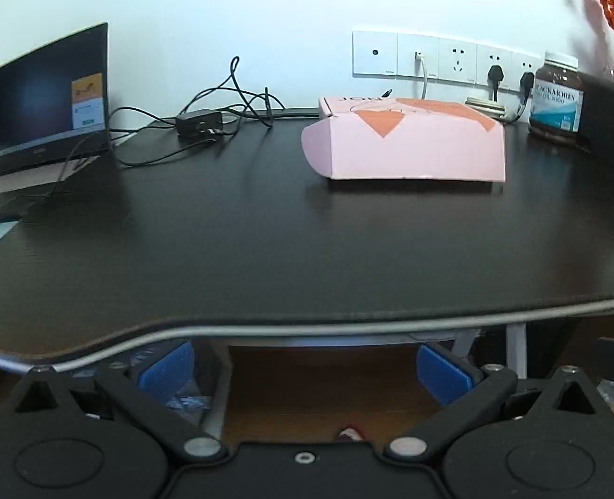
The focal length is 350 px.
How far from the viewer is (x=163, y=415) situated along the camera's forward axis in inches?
2.61

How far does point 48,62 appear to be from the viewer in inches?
18.03

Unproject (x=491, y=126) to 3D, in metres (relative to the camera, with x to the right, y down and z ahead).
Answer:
(0.176, -0.119, 0.291)

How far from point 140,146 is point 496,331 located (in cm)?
51.1

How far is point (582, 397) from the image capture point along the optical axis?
0.216 ft

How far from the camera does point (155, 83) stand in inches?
24.64

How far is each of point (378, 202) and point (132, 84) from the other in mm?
633

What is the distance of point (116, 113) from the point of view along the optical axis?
652 mm

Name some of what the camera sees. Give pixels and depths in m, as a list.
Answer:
- wall sockets (440, 55): 0.586 m
- power adapter (200, 122): 0.474 m
- supplement jar (556, 94): 0.442 m
- laptop (48, 100): 0.486 m
- pink box (412, 147): 0.297 m
- table (285, 246): 0.223 m

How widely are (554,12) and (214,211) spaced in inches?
32.81

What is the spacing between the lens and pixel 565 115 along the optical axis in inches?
17.73

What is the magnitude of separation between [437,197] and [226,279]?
0.610ft

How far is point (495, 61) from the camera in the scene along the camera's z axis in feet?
1.902

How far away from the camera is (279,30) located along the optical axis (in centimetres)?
57.9

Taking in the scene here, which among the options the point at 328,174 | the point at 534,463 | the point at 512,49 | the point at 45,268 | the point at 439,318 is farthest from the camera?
the point at 512,49

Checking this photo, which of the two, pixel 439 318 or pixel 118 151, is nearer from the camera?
pixel 439 318

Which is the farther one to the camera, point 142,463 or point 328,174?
point 328,174

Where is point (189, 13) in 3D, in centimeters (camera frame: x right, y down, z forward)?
(-23.0, -46.7, 55.4)
